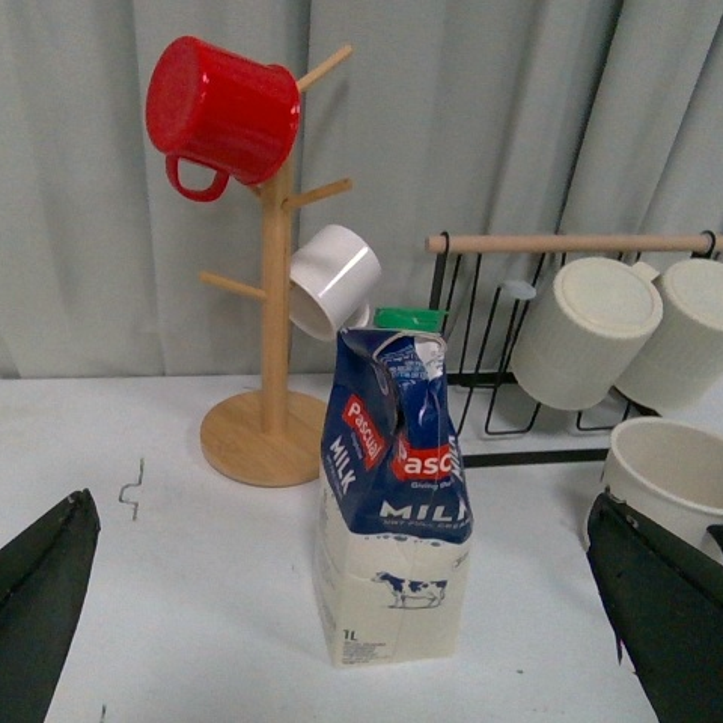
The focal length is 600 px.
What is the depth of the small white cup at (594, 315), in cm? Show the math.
Actual size ≈ 12.0 cm
Endpoints: (533, 398), (632, 265)
Size in the image = √((632 − 533)² + (398 − 265)²) = 166 px
Distance from the camera = focal length × actual size ÷ size in the image = 600 × 12.0 ÷ 166 = 43.4 cm
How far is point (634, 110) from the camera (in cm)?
47.3
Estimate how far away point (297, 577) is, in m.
0.400
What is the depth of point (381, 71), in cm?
44.1
